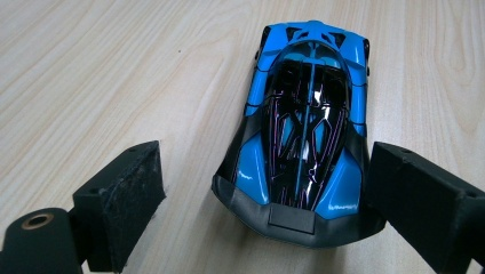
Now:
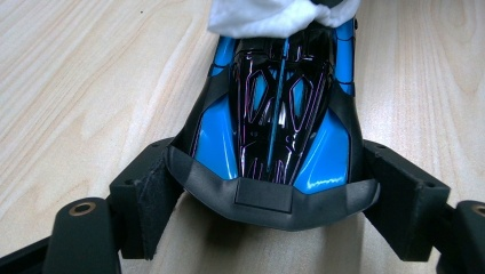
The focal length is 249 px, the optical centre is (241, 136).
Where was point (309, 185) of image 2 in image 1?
[328, 211]
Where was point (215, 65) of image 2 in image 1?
[249, 104]
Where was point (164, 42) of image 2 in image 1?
[199, 79]
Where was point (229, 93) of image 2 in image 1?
[261, 130]
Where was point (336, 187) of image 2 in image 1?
[351, 215]
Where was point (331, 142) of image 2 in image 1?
[348, 176]
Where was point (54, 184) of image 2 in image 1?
hidden
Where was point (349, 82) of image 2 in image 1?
[362, 123]
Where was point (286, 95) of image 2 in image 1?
[309, 135]
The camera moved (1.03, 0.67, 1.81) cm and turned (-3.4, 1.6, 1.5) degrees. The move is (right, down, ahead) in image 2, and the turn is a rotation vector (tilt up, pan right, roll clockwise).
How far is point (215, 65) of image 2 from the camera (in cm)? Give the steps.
In image 1: (249, 104)
Lens distortion: small
With the camera's turn undone = (249, 104) rotated by (3.4, -1.6, -1.5) degrees = (241, 89)
Disparity in x = 241 − 215 = 26 px
Pixels from centre = 241 − 241 = 0 px
Depth = (focal length × move right − pixels from centre × move ahead) / disparity = (249 × 1.03 − 0 × 1.81) / 26 = (256.47 − 0) / 26 = 256.47 / 26 = 9.9 cm
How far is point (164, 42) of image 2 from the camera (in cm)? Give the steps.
In image 1: (199, 79)
Lens distortion: small
With the camera's turn undone = (199, 79) rotated by (3.4, -1.6, -1.5) degrees = (189, 64)
Disparity in x = 189 − 164 = 25 px
Pixels from centre = 189 − 241 = -52 px
Depth = (focal length × move right − pixels from centre × move ahead) / disparity = (249 × 1.03 − (-52) × 1.81) / 25 = (256.47 − (-94.12)) / 25 = 350.59 / 25 = 14.0 cm
